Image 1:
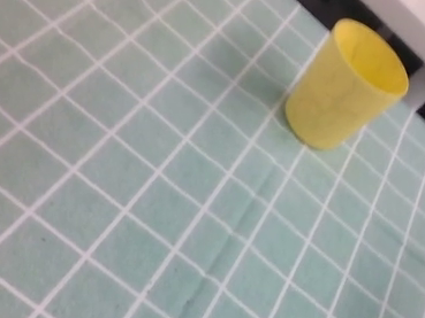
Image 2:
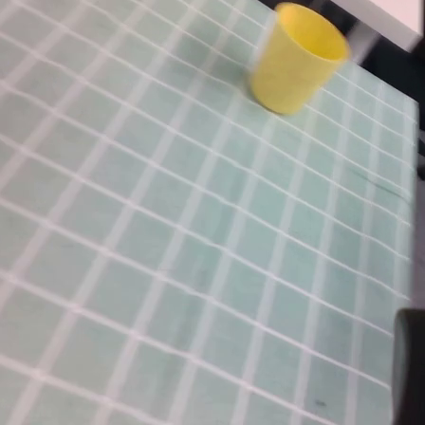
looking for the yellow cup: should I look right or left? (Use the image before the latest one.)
right
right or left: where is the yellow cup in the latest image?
right
